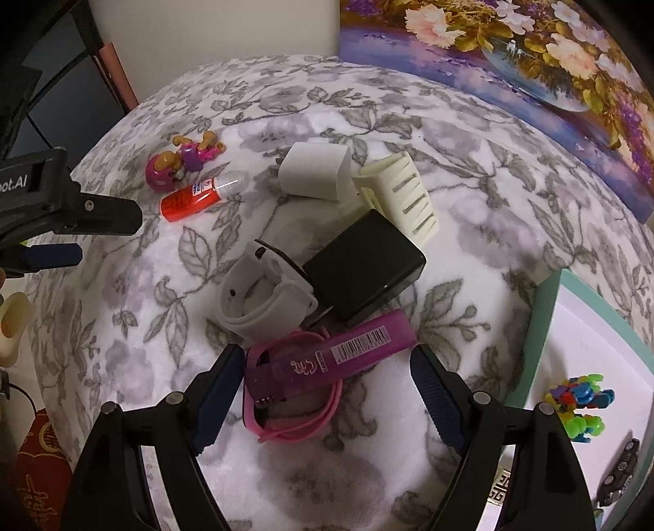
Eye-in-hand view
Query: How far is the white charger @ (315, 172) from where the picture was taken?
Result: Roughly 152 millimetres.
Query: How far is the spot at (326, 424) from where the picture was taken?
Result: Roughly 115 millimetres.
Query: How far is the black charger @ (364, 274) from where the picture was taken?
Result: Roughly 119 millimetres.
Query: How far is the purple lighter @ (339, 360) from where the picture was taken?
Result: Roughly 110 millimetres.
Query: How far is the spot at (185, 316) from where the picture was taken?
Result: Roughly 147 millimetres.
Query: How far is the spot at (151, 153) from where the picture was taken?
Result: Roughly 241 millimetres.
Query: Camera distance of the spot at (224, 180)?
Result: I'd estimate 172 millimetres.
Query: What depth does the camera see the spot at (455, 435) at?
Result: The camera is 63 millimetres from the spot at (455, 435).
